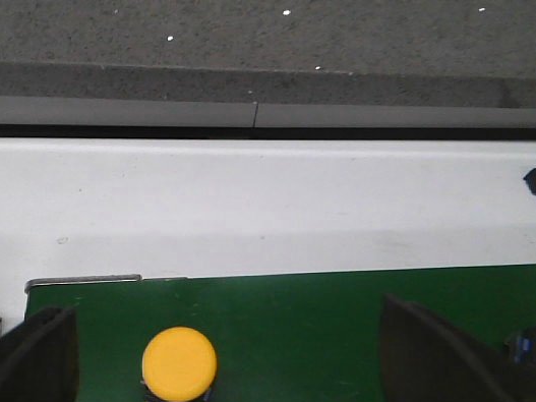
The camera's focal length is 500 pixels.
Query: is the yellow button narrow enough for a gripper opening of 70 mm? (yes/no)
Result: yes
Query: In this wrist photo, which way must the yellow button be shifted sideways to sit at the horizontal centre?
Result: right
